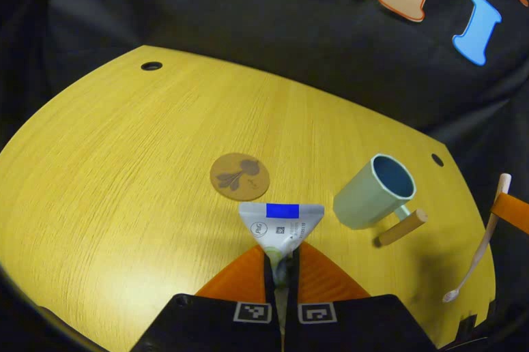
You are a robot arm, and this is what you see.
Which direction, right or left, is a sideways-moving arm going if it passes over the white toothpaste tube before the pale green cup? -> Right.
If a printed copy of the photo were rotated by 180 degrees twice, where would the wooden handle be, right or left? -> Right.
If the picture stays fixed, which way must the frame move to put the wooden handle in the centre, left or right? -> Right.
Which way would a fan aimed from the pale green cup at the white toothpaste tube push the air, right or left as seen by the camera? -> Left.
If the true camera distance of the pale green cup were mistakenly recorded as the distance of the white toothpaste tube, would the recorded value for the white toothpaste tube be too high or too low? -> Too high.
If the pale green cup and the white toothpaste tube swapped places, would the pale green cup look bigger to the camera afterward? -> Yes.
